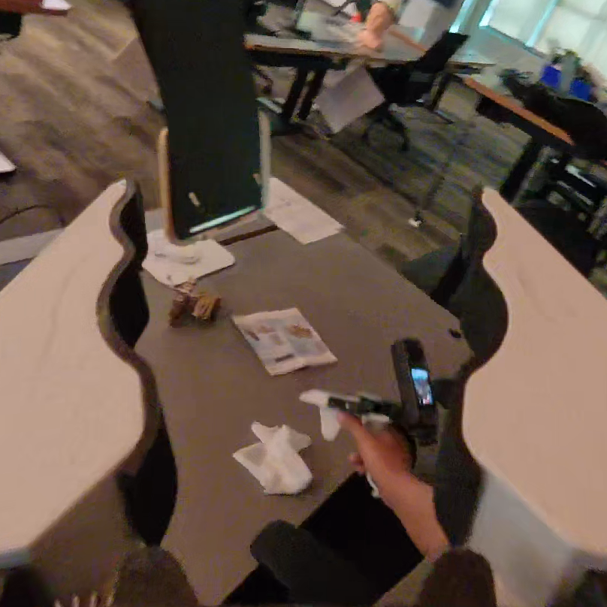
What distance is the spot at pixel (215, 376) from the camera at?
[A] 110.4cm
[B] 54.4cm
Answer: A
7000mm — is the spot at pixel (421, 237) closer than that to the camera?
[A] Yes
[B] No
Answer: A
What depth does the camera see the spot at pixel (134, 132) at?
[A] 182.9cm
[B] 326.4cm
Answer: B
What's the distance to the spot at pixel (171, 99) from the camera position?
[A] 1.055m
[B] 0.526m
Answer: A
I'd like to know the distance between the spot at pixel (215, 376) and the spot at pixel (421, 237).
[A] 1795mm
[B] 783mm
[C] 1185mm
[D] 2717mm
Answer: D
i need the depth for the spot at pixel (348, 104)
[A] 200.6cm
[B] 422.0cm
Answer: B
